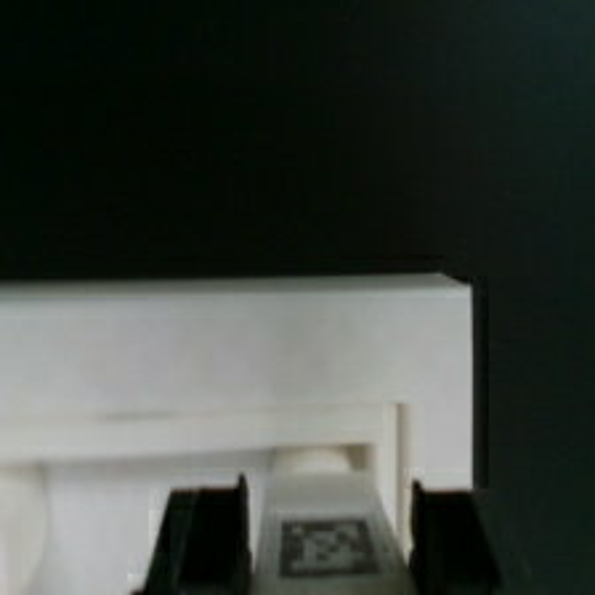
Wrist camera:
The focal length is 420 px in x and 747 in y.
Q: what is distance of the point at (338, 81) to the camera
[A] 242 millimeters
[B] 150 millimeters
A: [B]
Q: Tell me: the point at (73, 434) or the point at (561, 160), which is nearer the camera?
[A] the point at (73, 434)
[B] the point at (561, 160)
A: [A]
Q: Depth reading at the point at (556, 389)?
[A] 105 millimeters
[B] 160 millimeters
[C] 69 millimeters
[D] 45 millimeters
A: [B]
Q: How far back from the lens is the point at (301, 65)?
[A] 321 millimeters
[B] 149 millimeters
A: [B]
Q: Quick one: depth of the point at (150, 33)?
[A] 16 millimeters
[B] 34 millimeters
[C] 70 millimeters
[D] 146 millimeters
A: [D]
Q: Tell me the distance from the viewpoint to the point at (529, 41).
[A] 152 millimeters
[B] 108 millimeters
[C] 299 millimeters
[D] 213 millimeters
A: [A]
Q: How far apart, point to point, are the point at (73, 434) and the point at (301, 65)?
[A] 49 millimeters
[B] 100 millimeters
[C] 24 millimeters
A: [B]
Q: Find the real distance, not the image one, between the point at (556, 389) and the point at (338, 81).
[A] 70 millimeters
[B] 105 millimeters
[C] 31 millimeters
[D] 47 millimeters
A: [B]
